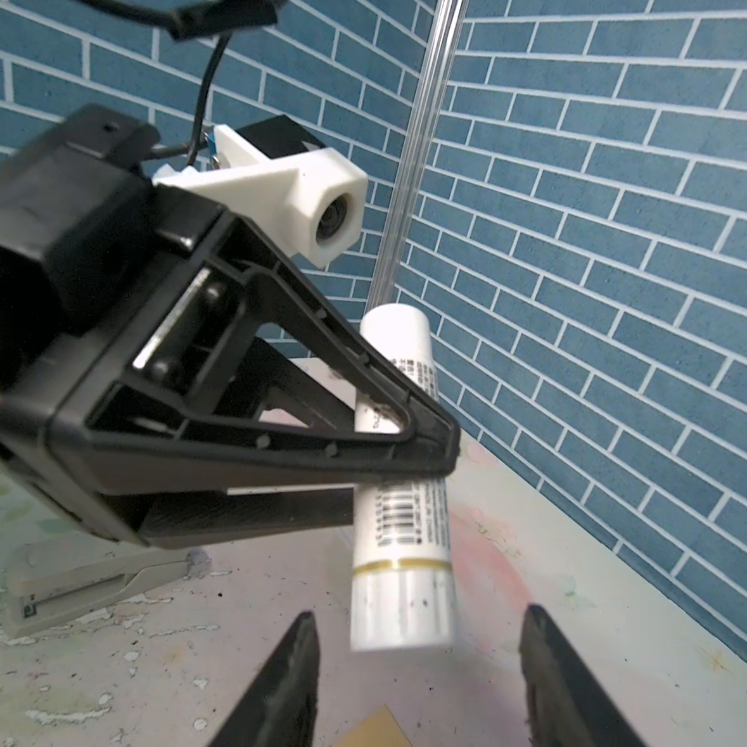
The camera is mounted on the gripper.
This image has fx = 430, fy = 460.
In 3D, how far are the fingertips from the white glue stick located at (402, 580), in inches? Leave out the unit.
0.4

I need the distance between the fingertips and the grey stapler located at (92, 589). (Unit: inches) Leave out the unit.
12.1

